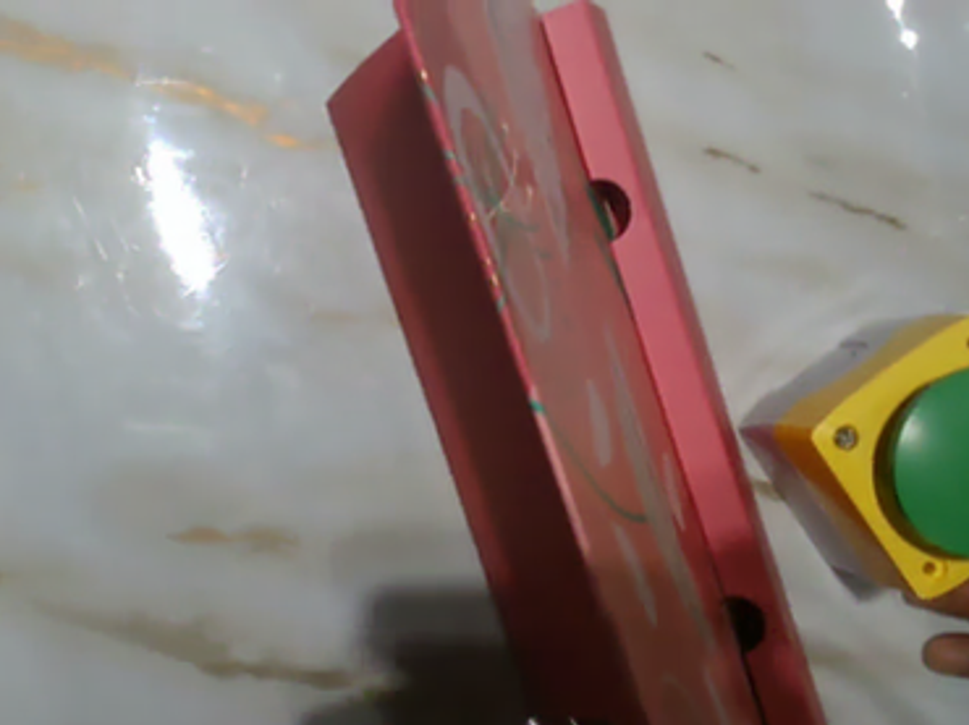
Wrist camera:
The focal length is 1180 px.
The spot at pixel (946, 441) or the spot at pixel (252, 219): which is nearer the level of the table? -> It's the spot at pixel (252, 219).
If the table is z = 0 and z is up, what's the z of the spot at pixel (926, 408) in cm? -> Its height is 8.3 centimeters.
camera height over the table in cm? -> It's 43.1 centimeters up.
